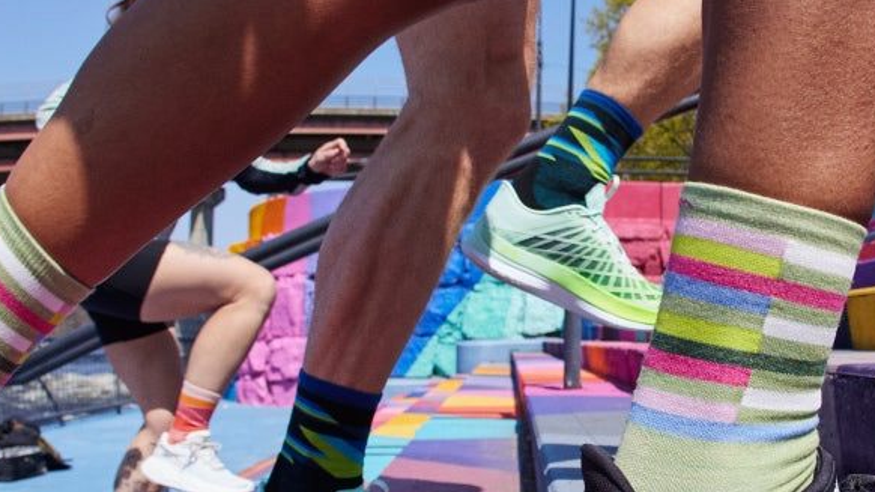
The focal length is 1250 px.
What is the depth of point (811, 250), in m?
0.64
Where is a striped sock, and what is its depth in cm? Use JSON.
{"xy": [737, 361], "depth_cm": 65.7}
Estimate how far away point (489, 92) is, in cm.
121.3
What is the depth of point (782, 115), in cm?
63.8
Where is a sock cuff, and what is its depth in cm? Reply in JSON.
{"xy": [769, 220], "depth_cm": 64.3}
